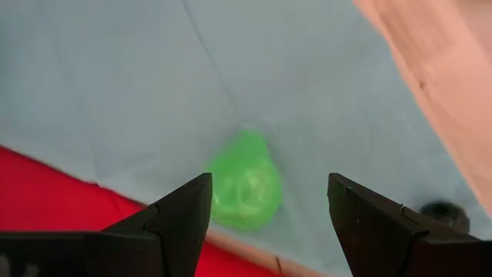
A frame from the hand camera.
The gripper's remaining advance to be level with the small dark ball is 2.7 cm.
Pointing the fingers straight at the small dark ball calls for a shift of 10.7 cm to the right and 3.6 cm down.
